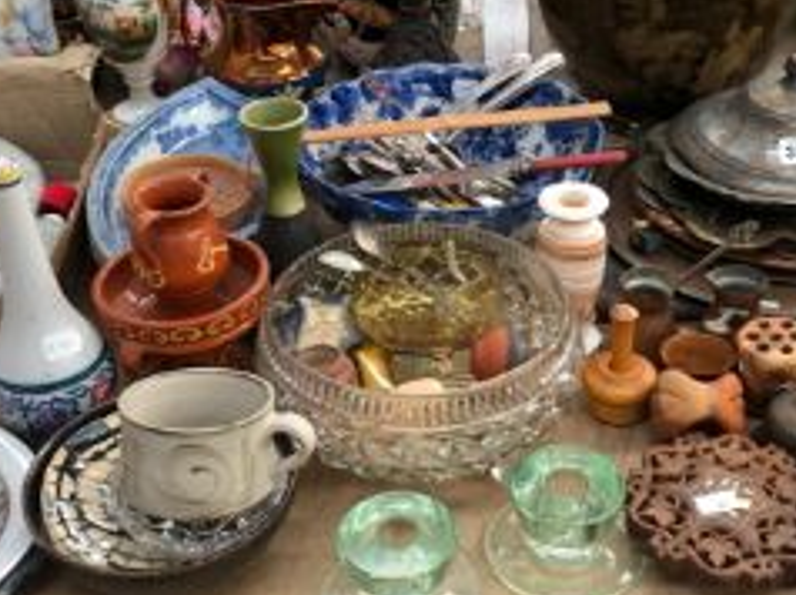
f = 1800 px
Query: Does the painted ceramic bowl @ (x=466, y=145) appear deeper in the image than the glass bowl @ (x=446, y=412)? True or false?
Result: True
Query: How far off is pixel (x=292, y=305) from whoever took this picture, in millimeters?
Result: 1380 mm
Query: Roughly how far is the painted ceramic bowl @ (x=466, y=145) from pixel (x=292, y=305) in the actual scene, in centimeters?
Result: 25.0 cm
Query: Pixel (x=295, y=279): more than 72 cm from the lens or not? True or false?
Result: True
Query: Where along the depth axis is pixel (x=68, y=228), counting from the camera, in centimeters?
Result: 142.4 cm
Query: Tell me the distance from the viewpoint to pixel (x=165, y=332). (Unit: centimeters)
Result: 128.1 cm
